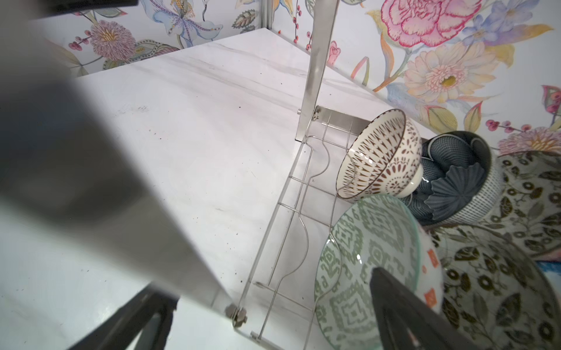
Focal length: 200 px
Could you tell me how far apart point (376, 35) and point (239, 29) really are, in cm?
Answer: 43.2
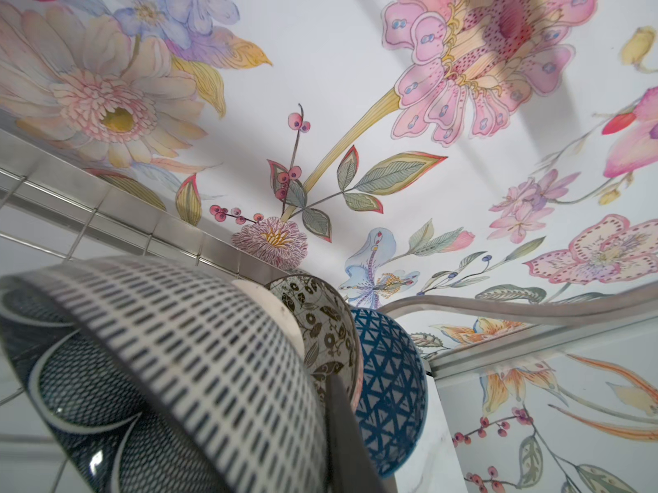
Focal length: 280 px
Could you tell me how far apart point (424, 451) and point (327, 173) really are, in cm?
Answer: 38.9
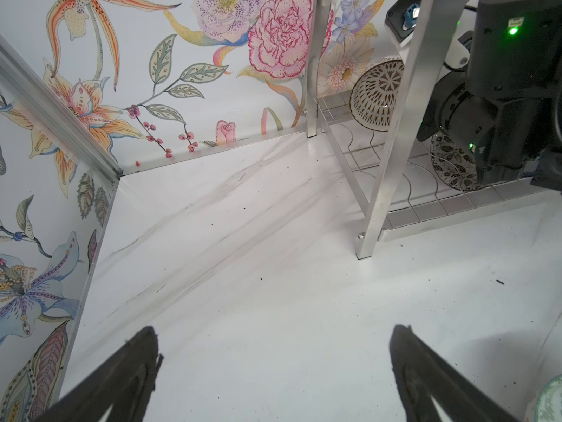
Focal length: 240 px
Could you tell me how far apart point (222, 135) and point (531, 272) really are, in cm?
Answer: 55.9
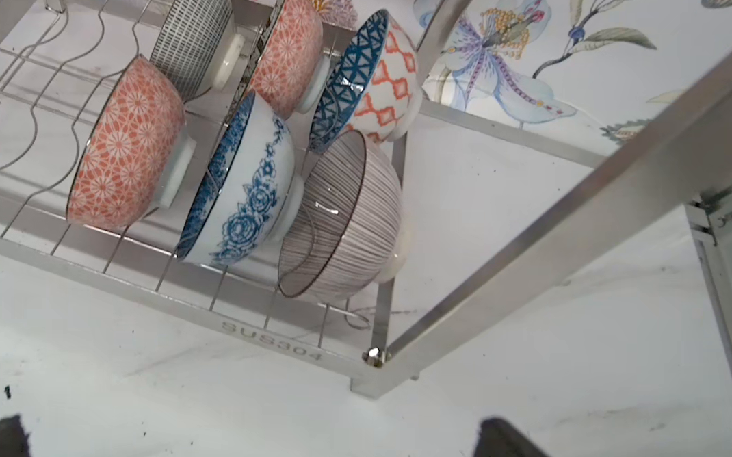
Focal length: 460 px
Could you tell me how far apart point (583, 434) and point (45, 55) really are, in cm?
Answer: 55.1
